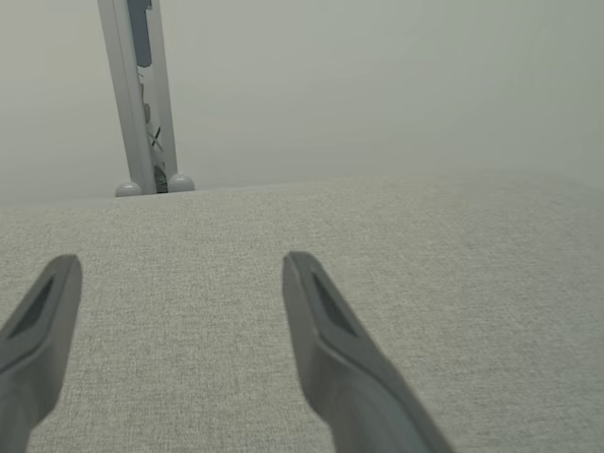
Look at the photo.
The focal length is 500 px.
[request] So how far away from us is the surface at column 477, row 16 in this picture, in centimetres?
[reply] Estimated at 68.3 centimetres.
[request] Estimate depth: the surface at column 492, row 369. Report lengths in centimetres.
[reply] Roughly 25.8 centimetres from the viewpoint.
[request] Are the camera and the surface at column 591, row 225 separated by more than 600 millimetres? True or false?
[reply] False
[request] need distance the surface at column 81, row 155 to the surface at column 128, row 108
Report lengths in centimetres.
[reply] About 9.6 centimetres apart.
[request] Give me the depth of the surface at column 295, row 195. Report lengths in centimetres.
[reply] Looks like 40.3 centimetres.
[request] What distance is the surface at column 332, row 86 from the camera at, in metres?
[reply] It's roughly 0.686 metres from the lens.
